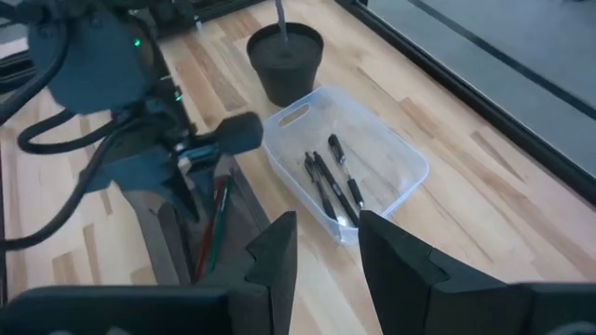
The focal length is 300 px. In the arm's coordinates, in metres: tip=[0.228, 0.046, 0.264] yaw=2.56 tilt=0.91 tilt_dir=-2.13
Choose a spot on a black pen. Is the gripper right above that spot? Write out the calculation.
Black pen: at (319, 161)
Going straight down, the gripper lands at: (314, 311)
Gap right in the image ≈ 0.012 m
Gap up in the image ≈ 0.206 m
Image right, in the arm's axes = (cos(yaw), sin(yaw)) = (cos(2.56), sin(2.56)) = (-0.836, 0.549)
Image up, in the arm's axes = (-sin(yaw), cos(yaw)) = (-0.549, -0.836)
Move = gap right × image right + gap up × image up = 0.012 × (-0.836, 0.549) + 0.206 × (-0.549, -0.836) = (-0.123, -0.166) m
Target = tip + move = (0.228, 0.046) + (-0.123, -0.166) = (0.105, -0.120) m
Distance to move = √((-0.123)² + (-0.166)²) = 0.207 m
Lined up (within 0.02 m)? 0.207 ≥ 0.02, so no
